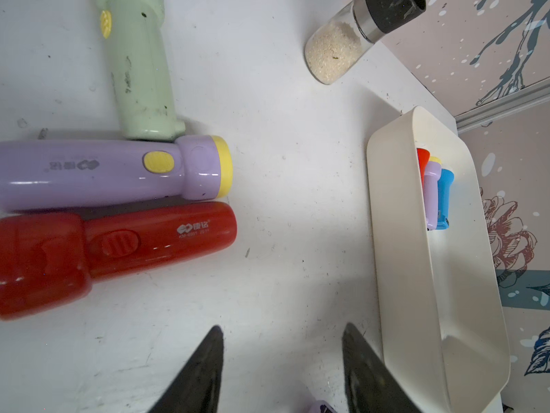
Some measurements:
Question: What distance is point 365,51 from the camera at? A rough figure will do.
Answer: Approx. 0.28 m.

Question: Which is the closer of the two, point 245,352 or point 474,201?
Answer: Point 245,352.

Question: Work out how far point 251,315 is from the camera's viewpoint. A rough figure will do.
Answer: Approx. 0.21 m.

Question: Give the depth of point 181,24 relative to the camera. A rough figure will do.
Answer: Approx. 0.21 m.

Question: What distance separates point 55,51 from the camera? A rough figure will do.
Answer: Approx. 0.16 m.

